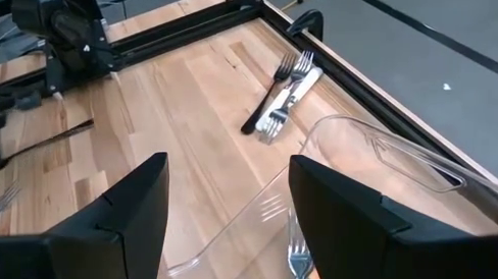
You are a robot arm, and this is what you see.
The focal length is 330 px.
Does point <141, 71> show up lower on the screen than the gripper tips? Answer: No.
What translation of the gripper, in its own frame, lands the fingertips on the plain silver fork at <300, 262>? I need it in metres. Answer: It's 0.083 m right, 0.203 m down and 0.158 m forward in the gripper's frame.
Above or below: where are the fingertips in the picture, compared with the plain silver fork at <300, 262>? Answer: The fingertips appear above the plain silver fork at <300, 262> in the picture.
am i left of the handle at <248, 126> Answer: Yes
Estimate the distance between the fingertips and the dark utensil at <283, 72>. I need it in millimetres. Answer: 444 mm away.
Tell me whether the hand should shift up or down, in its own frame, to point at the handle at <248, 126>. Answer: For pointing at the handle at <248, 126>, the required vertical shift in the gripper's own frame is down.
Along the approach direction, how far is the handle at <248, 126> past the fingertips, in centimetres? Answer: Approx. 33.3 cm.
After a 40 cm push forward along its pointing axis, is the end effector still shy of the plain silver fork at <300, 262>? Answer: No
